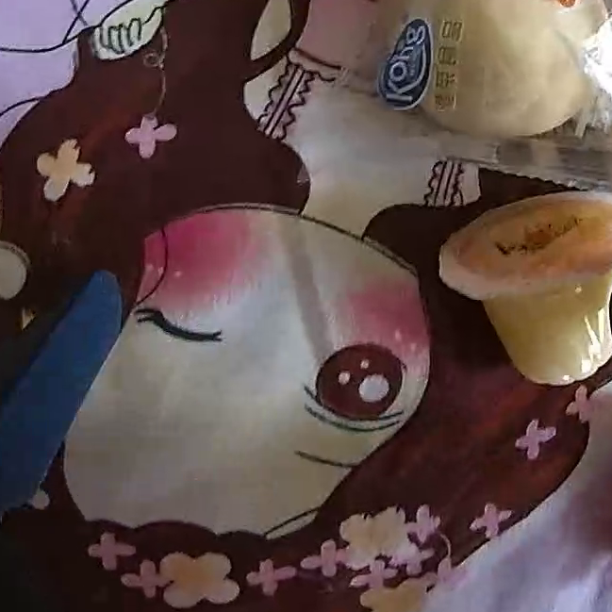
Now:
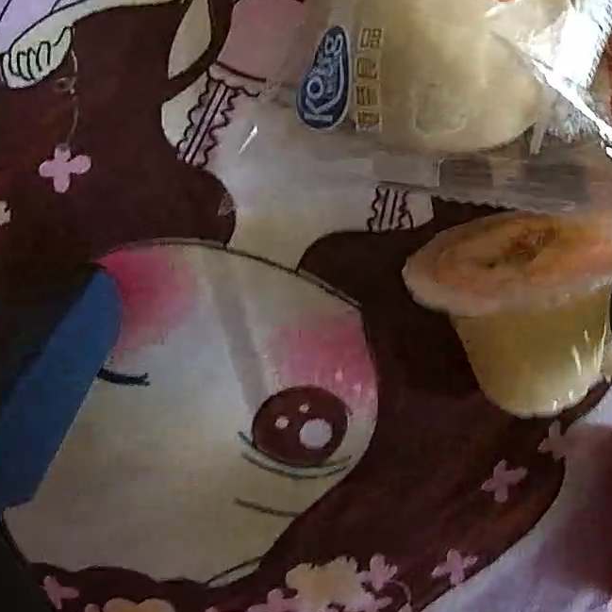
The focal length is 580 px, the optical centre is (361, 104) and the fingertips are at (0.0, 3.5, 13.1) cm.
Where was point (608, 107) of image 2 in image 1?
out of view
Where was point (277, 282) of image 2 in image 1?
[344, 248]
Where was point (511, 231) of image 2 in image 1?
[540, 217]
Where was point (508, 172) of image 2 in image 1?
[548, 155]
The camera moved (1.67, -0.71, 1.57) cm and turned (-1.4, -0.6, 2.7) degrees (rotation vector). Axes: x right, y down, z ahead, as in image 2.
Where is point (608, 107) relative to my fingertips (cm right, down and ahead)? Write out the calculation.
Same point in image 1: out of view, so can't triangulate
Depth by eye ≈ 12.4 cm
Right of the camera ≈ 5.6 cm
Down from the camera ≈ 0.1 cm
Offset = (right, down, depth) - fingertips = (5.6, 0.1, 12.4) - (0.0, 3.5, 13.1) = (5.6, -3.4, -0.7) cm
Between the fingers? no
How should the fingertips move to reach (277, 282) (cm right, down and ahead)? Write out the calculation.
Same point in image 1: (344, 248)
Lens distortion: small
With the camera's turn undone = (344, 248) rotated by (1.4, 0.6, -2.7) degrees = (357, 234)
Disparity in x = 357 - 277 = 80 px
Pixels from centre = 357 - 361 = -4 px
Depth = (focal length · move right - pixels from centre · move ahead) / disparity = (580 · 1.67 - (-4) · 1.57) / 80 = (968.6 - (-6.28)) / 80 = 974.88 / 80 = 12.2 cm
Right of the camera ≈ -1.8 cm
Down from the camera ≈ 3.9 cm
Offset = (right, down, depth) - fingertips = (-1.8, 3.9, 12.2) - (0.0, 3.5, 13.1) = (-1.8, 0.4, -0.9) cm
Between the fingers? yes
